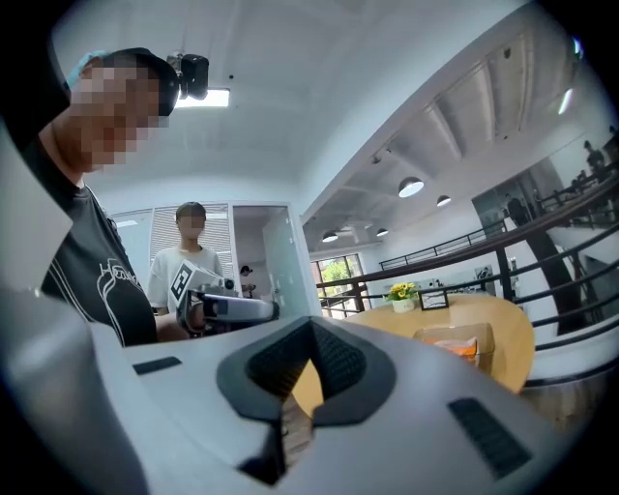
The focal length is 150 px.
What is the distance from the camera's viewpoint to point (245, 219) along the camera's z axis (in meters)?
2.029

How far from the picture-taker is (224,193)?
65.86 inches

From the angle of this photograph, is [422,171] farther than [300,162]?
Yes

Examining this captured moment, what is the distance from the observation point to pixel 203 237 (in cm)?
141.9

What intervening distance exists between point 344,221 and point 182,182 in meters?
4.503

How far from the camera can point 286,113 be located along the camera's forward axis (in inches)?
63.20

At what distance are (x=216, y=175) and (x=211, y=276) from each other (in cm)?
210.6

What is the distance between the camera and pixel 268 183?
199.4 centimetres

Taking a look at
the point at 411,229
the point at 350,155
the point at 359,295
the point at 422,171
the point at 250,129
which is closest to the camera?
the point at 350,155

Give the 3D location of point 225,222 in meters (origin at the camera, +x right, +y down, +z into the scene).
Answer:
(-1.006, -0.253, 1.575)

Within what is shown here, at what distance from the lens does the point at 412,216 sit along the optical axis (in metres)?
4.485

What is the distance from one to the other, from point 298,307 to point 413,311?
5.165 feet

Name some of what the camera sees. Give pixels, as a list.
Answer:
- packet [456,345]

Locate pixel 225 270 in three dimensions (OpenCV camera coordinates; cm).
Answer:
(-92.0, 28.2, 143.6)

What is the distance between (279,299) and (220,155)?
2.449m

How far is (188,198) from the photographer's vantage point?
1.446m

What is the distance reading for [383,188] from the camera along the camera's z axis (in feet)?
12.557

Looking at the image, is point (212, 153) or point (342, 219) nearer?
point (212, 153)
